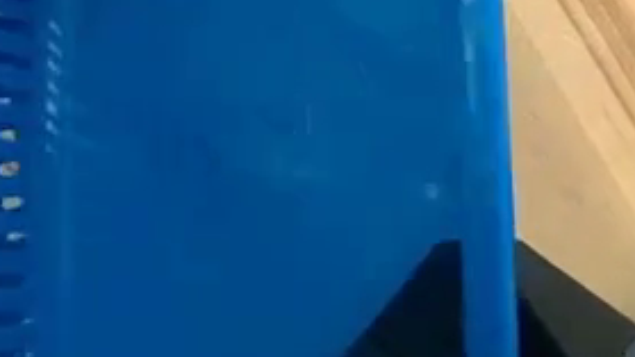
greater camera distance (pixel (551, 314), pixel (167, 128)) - Pixel (167, 128)
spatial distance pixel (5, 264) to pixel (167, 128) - 0.045 m
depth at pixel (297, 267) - 0.164 m
